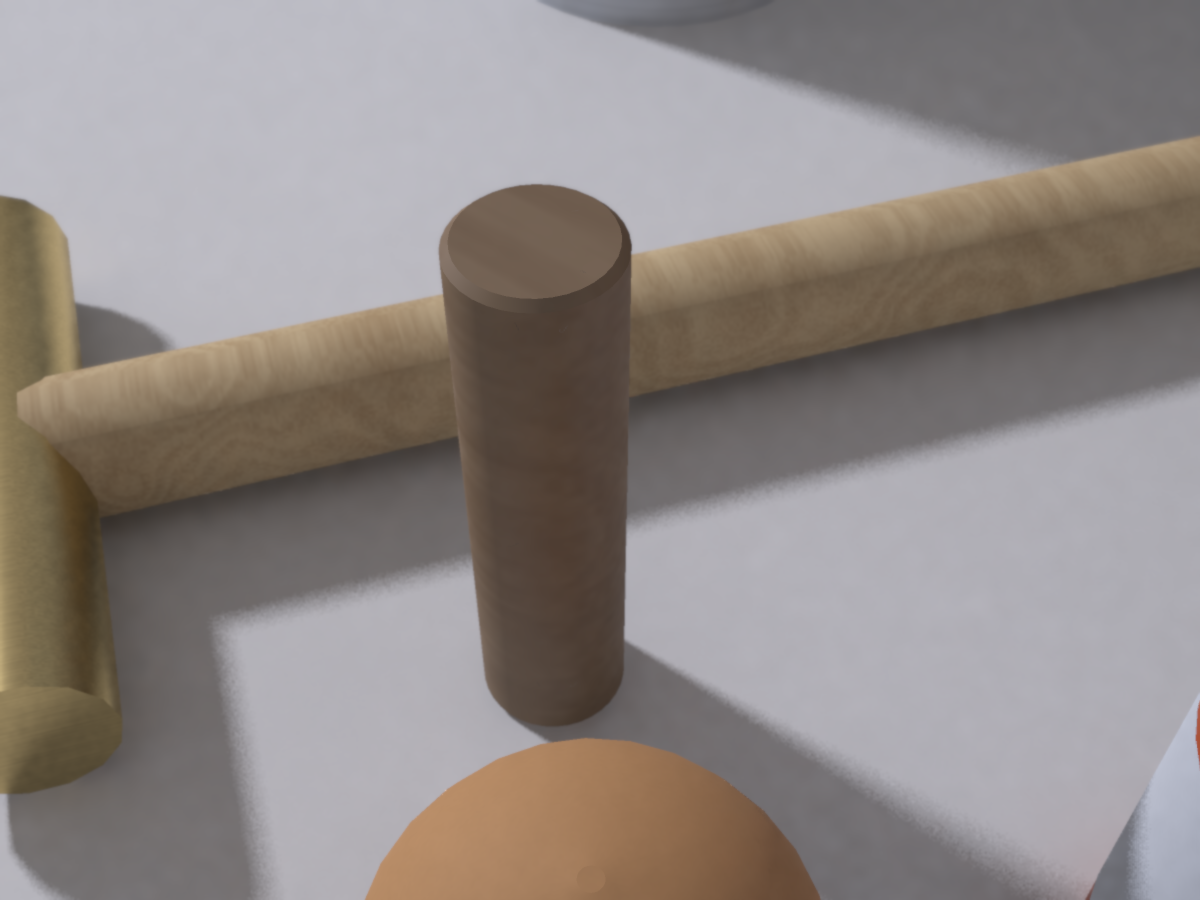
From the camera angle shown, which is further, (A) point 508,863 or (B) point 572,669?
(B) point 572,669

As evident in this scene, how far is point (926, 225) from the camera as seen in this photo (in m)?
0.267

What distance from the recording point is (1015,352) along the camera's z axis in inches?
11.08

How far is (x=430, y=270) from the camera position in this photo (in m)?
0.297

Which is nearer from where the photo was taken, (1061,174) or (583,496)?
(583,496)

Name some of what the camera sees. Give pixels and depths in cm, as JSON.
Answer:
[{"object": "cylinder", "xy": [543, 440], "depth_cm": 17.8}]

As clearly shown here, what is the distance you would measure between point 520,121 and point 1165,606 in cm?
17.1

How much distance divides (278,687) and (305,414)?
1.75 inches

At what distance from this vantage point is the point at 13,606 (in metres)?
0.211

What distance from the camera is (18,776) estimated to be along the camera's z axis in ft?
0.712

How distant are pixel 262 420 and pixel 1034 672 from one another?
130 millimetres

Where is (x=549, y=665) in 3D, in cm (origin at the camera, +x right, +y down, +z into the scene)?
(-0.7, 3.1, 21.4)

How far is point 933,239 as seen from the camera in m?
0.266

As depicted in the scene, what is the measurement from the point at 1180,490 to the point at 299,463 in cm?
15.2

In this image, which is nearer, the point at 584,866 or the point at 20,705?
the point at 584,866

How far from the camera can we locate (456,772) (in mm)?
223

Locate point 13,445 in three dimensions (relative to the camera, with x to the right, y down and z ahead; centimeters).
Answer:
(-9.1, -0.1, 23.2)

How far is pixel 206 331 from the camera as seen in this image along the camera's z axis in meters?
0.286
